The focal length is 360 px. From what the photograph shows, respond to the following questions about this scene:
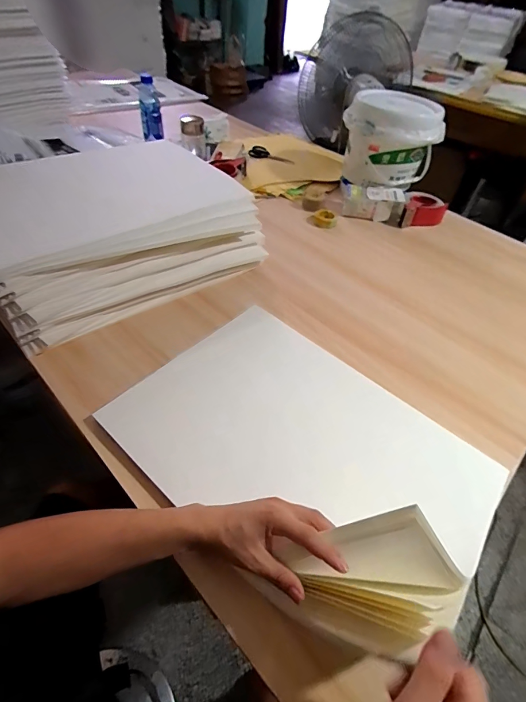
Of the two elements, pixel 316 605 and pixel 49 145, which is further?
pixel 49 145

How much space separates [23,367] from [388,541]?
1476mm

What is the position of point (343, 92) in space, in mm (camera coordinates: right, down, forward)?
(297, -959, 1316)

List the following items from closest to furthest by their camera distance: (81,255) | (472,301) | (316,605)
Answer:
(316,605) → (81,255) → (472,301)

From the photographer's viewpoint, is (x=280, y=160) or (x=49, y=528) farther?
(x=280, y=160)

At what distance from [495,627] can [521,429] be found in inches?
34.49

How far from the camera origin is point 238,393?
0.669 metres

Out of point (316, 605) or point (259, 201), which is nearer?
point (316, 605)

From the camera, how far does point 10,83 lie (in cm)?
107.3

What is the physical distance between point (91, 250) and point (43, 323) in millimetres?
145

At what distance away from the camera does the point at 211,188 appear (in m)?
0.933

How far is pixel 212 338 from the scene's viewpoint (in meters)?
0.654

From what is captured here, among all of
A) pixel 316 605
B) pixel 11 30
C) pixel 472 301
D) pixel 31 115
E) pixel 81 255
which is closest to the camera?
pixel 316 605

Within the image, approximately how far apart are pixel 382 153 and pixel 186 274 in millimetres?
686

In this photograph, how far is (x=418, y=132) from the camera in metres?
0.963

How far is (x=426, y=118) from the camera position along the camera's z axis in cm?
94.1

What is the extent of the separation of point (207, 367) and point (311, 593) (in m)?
0.389

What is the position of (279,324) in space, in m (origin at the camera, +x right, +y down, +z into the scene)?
(0.033, -0.051, 0.691)

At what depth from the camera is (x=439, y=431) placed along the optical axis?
593 mm

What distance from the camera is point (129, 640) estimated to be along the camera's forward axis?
977 mm

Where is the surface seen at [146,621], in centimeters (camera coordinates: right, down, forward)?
(-32.7, 76.0, 99.9)

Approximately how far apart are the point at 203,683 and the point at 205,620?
5.27 inches

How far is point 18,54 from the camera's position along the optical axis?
1.042 m
